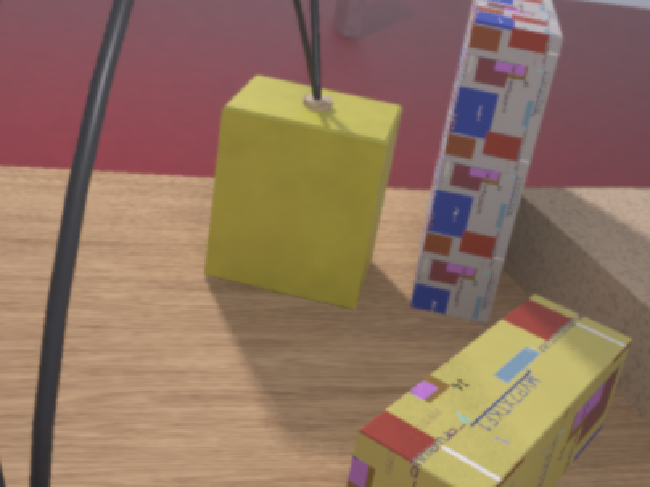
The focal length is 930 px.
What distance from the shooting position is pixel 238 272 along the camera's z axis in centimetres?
65.3

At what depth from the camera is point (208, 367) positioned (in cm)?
56.6

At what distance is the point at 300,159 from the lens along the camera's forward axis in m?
0.607

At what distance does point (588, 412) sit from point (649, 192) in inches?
12.14

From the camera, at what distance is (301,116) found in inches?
23.90

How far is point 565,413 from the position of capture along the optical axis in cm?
46.6

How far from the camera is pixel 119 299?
61.7cm

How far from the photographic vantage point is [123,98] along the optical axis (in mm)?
2708

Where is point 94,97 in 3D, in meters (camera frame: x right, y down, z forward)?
(-0.066, -0.042, 0.269)

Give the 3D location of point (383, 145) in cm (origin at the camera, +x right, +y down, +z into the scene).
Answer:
(3.8, -6.3, 59.2)

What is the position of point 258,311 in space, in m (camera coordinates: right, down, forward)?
(-0.045, 0.045, 0.630)

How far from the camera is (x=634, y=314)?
0.591 m

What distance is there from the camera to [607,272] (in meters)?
0.616
